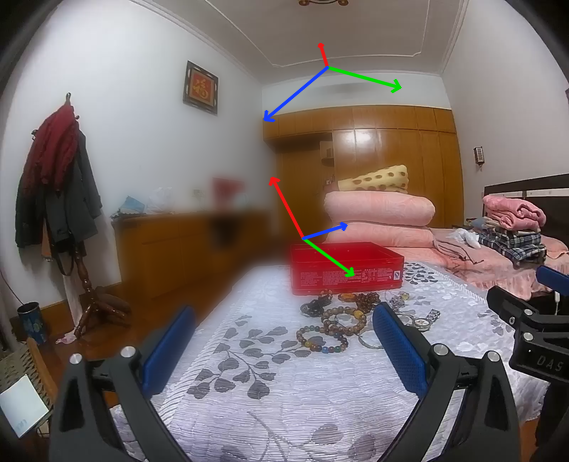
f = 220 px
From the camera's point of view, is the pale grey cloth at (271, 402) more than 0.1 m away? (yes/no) Yes
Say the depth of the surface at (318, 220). The surface at (318, 220) lies at roughly 4.13 m from the camera.
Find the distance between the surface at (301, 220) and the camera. The surface at (301, 220) is at a depth of 4.26 m.
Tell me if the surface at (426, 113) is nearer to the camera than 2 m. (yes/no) No
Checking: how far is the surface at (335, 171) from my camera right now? The surface at (335, 171) has a depth from the camera of 3.46 m.
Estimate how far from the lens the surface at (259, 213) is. The distance between the lens and the surface at (259, 213) is 2.92 m.
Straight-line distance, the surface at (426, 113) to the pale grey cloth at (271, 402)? A straight line from the surface at (426, 113) to the pale grey cloth at (271, 402) would be 4.24 m long.
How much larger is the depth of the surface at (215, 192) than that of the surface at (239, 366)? The surface at (215, 192) is farther from the camera than the surface at (239, 366) by 2.49 m.
